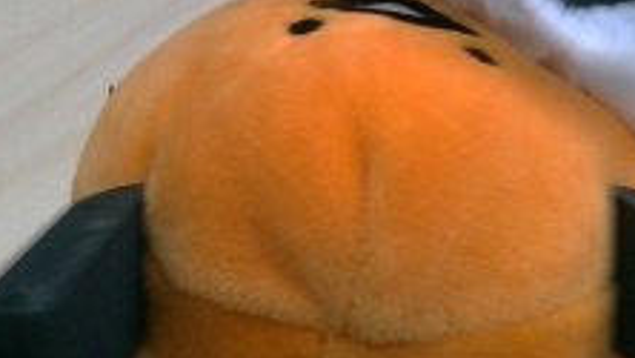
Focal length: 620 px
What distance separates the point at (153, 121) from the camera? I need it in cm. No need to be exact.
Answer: About 9 cm
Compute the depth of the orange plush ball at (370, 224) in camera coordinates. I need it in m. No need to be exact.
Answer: About 0.07 m
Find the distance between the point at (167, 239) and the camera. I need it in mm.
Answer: About 81 mm
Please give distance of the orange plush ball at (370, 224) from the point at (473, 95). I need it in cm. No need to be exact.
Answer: About 2 cm
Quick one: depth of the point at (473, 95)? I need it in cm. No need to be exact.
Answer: About 8 cm
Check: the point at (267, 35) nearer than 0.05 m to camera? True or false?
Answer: False
